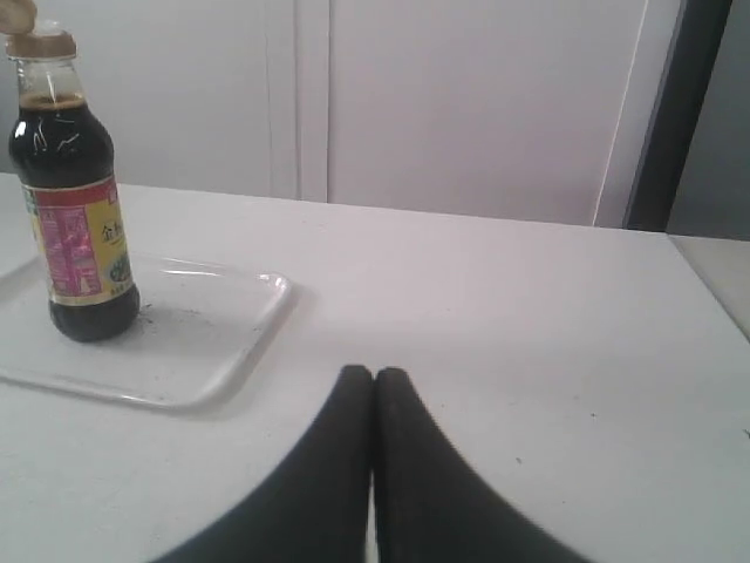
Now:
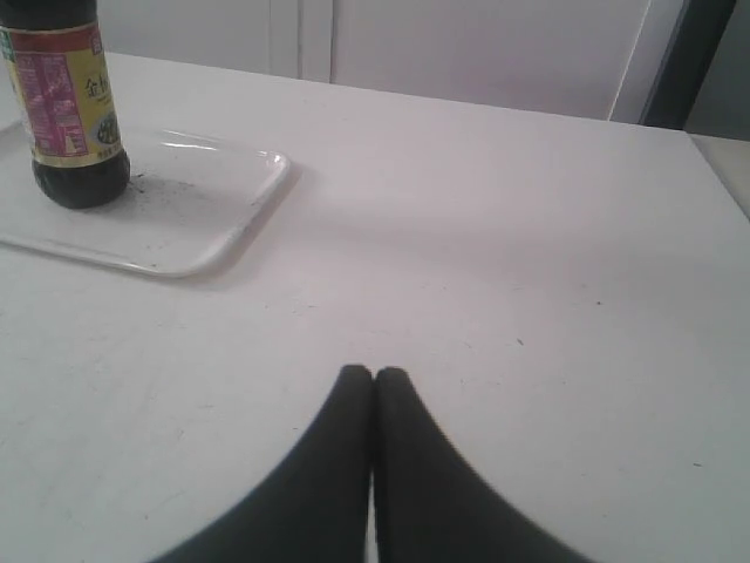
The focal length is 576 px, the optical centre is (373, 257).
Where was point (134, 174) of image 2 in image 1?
[143, 304]
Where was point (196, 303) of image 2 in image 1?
[200, 434]
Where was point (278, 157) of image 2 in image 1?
[279, 280]
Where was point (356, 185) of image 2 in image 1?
[354, 303]
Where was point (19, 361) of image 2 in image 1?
[30, 505]
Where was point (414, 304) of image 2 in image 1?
hidden
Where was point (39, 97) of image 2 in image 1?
[58, 245]
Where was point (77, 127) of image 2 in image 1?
[92, 269]
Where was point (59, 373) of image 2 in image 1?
[68, 516]
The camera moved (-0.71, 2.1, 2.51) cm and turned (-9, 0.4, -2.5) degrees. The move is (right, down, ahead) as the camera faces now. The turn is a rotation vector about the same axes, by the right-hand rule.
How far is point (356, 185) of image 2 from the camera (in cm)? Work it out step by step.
Match in image 1: (354, 303)
Lens distortion: small
With the camera's turn undone = (354, 303) rotated by (9, -0.4, 2.5) degrees = (350, 211)
Disparity in y = 211 - 185 = 26 px
Pixels from centre = 211 - 257 = -46 px
Depth = (focal length * move down - pixels from centre * move ahead) / disparity = (576 * 2.1 - (-46) * 2.51) / 26 = (1209.6 - (-115.46)) / 26 = 1325.06 / 26 = 51.0 cm
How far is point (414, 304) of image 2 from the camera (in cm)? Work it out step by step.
Match in image 1: hidden, so can't triangulate
Depth ≈ 38.4 cm
